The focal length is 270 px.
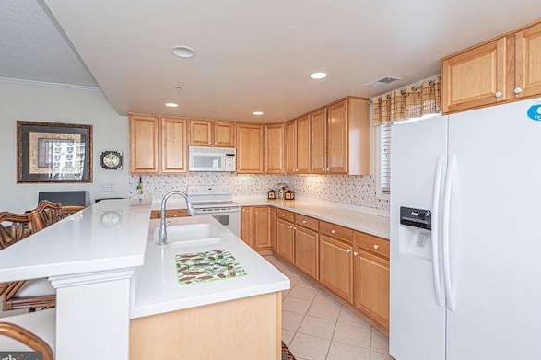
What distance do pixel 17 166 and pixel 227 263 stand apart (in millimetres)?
3646

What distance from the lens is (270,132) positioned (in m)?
4.70

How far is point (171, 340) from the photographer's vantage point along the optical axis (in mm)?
1101

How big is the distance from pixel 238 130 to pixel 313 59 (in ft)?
8.72

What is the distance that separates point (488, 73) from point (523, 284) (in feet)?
4.11

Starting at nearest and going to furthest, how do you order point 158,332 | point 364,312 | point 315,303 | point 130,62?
point 158,332 < point 130,62 < point 364,312 < point 315,303

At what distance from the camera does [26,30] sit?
2.28 m

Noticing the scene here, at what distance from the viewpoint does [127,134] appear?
4.05 m

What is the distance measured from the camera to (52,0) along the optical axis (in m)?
1.34

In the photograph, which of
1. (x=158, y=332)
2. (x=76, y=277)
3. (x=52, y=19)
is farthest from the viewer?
(x=52, y=19)

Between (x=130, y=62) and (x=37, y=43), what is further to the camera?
(x=37, y=43)

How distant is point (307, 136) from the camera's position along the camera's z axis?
12.8ft

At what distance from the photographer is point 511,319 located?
133 centimetres

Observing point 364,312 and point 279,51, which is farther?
point 364,312

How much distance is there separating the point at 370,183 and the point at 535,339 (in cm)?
206

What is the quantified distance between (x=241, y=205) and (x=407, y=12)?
337cm

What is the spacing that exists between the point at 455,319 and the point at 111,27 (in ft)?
8.51

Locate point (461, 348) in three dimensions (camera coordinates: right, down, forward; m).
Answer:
(1.07, 0.94, 1.53)

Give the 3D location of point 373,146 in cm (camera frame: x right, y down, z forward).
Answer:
(119, -39, 314)

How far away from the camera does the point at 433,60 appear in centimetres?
205

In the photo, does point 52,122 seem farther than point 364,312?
Yes

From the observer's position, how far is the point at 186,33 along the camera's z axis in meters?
1.67

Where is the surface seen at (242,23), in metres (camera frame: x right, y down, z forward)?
(-0.16, -0.89, 1.55)
